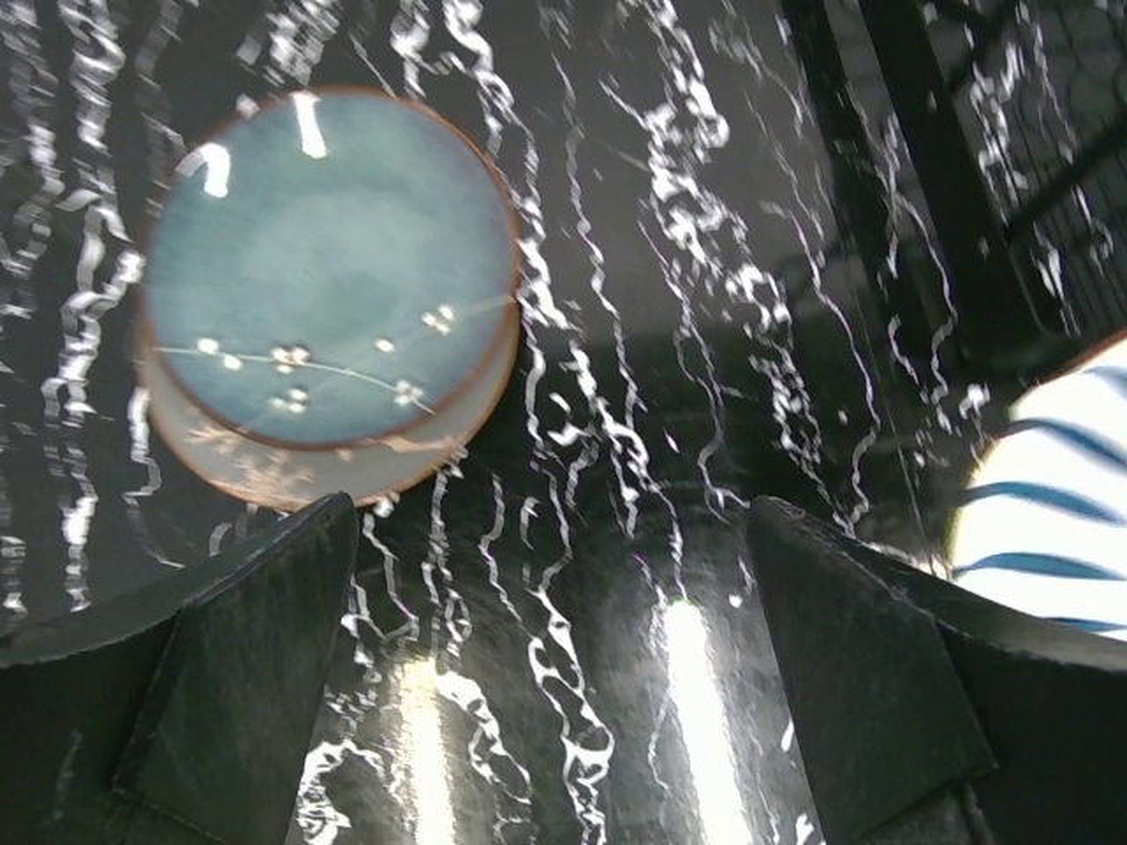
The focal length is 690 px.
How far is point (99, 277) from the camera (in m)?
0.432
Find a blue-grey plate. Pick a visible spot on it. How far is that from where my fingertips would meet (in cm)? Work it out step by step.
Where the fingertips would meet: pixel (557, 518), depth ≈ 14.9 cm
Blue-grey plate: pixel (330, 268), depth ≈ 39.9 cm
Forward = object depth − fingertip depth = 39.9 − 14.9 = 25.0 cm
Right of the fingertips ≈ -13.5 cm
Down from the fingertips ≈ -11.3 cm
Distance = √(forward² + right² + down²) = √(25.0² + (-13.5)² + (-11.3)²) = 30.6 cm
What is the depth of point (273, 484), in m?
0.367
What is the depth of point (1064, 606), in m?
0.213
